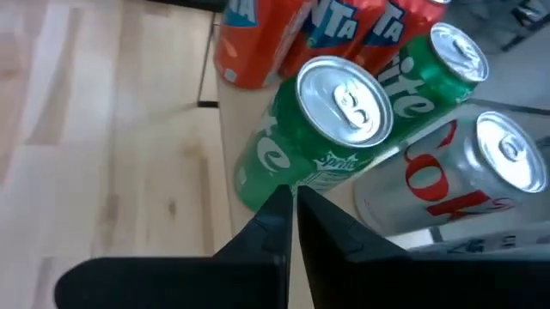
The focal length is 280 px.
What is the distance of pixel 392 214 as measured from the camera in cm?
21.9

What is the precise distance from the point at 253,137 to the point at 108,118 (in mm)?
287

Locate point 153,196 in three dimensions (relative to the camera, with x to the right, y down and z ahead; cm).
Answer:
(-14.7, 5.5, 34.2)

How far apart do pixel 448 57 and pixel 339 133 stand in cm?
12.1

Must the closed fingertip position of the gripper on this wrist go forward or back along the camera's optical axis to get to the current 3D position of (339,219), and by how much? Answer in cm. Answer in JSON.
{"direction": "back", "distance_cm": 3.3}

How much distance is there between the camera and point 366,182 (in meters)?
0.246

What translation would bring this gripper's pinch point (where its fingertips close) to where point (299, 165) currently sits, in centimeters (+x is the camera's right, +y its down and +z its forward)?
(0.3, -1.2, 3.3)

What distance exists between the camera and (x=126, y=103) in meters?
0.384

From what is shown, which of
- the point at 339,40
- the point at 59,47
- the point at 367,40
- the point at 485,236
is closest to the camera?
the point at 485,236

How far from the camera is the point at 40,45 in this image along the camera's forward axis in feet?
1.243

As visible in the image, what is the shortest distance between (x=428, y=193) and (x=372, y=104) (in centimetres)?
8.5

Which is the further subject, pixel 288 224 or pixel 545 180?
pixel 545 180

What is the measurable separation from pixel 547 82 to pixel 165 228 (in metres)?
3.901

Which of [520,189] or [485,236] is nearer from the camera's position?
[520,189]

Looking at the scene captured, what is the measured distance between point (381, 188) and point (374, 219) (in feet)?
0.100

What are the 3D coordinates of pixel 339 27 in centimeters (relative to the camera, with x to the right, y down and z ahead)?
(5.3, -10.0, 22.2)

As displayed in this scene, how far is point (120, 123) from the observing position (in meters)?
0.369

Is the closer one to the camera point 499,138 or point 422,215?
point 499,138

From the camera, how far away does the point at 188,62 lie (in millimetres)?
449

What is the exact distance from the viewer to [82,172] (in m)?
0.327

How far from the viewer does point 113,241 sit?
12.10 inches

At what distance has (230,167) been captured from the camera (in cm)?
23.6

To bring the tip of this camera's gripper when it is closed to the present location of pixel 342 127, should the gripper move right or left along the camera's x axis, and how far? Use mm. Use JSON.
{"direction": "right", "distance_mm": 22}

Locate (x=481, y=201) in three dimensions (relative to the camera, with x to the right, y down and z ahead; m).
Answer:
(0.124, 0.029, 0.164)

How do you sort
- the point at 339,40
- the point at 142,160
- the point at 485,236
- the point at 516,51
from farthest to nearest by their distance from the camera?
the point at 516,51, the point at 142,160, the point at 339,40, the point at 485,236

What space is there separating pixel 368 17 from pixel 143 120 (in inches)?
12.09

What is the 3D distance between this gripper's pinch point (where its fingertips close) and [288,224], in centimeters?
3.5
